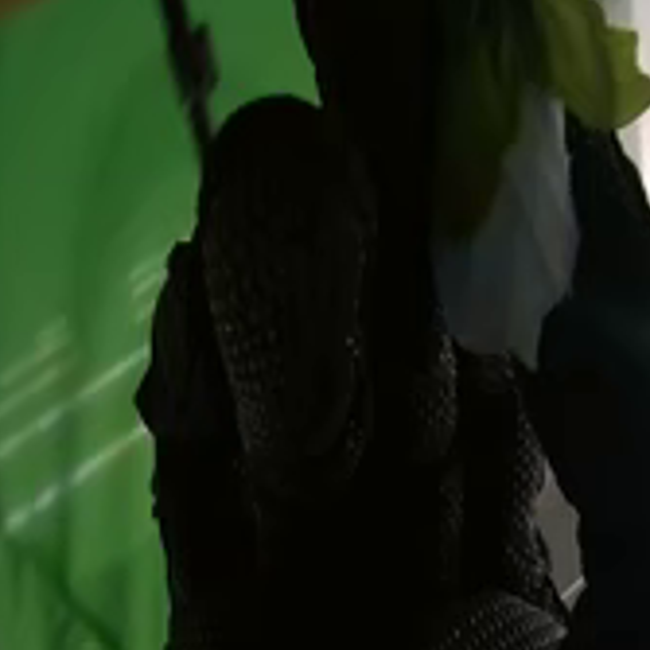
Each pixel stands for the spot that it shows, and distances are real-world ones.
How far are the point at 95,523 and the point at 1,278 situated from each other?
426mm

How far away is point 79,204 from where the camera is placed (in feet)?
3.816

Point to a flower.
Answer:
(507, 247)

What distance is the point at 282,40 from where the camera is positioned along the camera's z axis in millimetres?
1170

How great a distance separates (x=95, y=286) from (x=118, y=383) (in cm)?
15.9

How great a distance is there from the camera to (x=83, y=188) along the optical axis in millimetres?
1162

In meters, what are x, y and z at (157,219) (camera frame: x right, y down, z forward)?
(-0.453, -0.161, 1.221)

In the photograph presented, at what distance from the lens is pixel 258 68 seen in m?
1.163

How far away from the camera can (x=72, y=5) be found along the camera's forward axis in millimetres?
1107

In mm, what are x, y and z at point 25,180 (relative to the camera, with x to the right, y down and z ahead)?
(-738, -200, 1123)

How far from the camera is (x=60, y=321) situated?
1.179 metres

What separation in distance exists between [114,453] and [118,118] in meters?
0.510

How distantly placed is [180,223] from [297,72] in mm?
398

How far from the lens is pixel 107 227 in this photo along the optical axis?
1.188 meters

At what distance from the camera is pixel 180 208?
123.5cm
